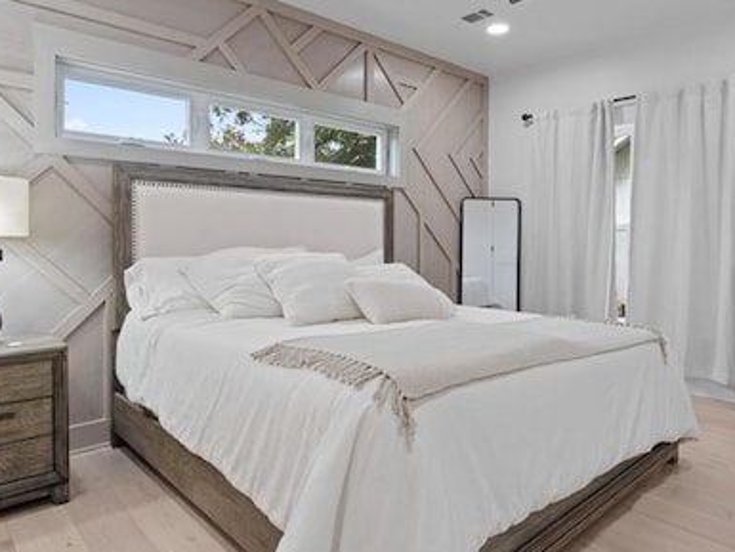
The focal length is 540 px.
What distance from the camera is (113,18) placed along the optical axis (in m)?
2.97

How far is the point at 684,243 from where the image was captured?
3717 millimetres

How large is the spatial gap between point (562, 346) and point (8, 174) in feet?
8.71

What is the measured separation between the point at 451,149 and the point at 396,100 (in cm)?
77

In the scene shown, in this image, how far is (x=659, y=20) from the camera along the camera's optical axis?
12.0 feet

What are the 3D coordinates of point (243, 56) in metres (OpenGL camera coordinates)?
(-0.78, 1.42, -3.45)

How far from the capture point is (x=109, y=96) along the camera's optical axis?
312 cm

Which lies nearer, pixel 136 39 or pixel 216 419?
pixel 216 419

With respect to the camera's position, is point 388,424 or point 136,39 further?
point 136,39

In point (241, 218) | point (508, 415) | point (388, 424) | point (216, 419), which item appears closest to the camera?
point (388, 424)

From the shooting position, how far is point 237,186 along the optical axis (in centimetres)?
342

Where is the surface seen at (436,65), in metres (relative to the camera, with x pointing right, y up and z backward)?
(0.62, 1.85, -4.59)

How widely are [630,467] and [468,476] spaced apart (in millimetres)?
1213

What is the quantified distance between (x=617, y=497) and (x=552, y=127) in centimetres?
326

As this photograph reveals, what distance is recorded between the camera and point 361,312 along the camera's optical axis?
9.31 feet

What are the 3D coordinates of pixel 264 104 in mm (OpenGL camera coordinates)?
(-672, 1155, -3597)

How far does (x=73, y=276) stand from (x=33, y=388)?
723mm

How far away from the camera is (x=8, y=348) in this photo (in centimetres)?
236

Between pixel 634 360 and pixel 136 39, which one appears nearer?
pixel 634 360

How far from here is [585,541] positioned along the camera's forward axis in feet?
6.67

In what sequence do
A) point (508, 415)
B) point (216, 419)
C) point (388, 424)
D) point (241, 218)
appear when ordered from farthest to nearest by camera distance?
1. point (241, 218)
2. point (216, 419)
3. point (508, 415)
4. point (388, 424)

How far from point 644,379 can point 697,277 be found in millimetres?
1880

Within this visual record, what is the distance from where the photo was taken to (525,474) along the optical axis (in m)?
1.70
